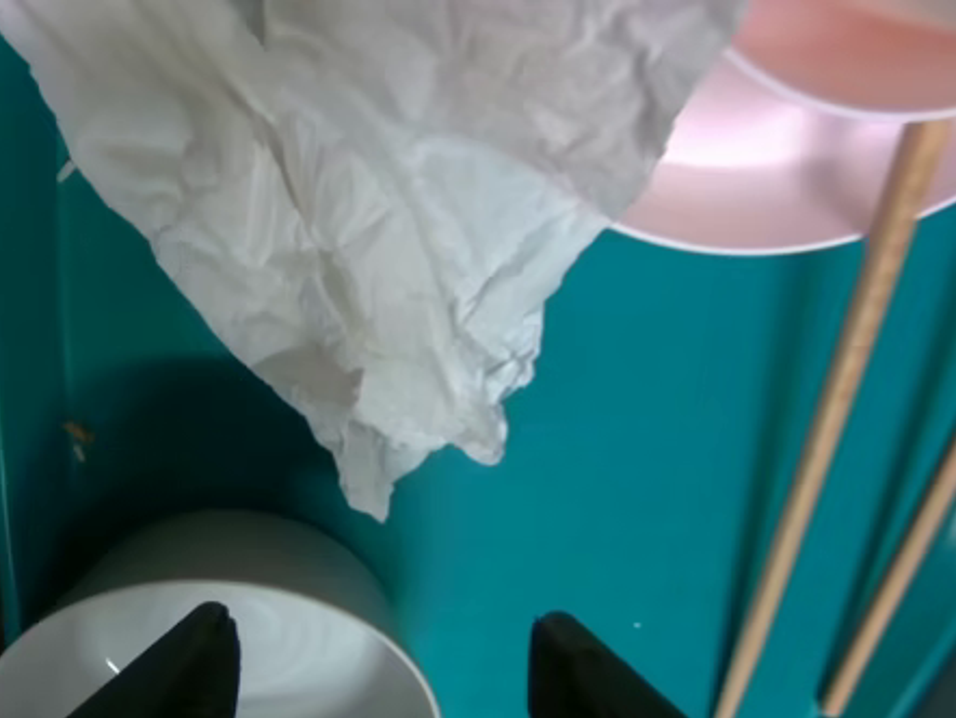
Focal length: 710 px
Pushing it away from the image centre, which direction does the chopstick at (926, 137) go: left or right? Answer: right
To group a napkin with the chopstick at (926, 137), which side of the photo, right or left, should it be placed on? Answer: right
